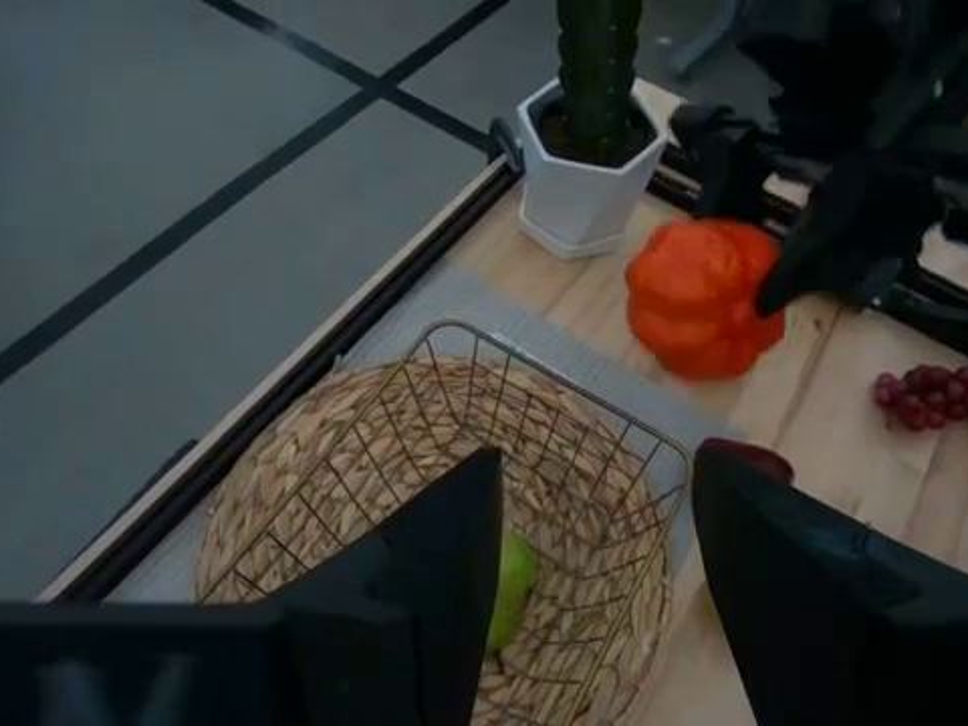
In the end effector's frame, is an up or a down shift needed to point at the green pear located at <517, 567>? Down.
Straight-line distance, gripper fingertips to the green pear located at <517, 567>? 39.1 centimeters.
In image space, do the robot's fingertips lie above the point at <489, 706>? Yes.
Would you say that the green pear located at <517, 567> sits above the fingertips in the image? No.
